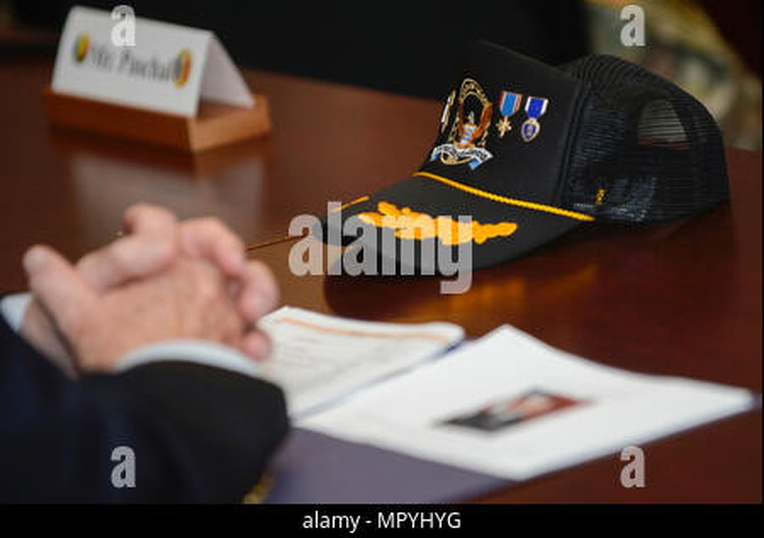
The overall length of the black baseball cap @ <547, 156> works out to 291 mm.
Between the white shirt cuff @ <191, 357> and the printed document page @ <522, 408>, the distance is 183 mm.
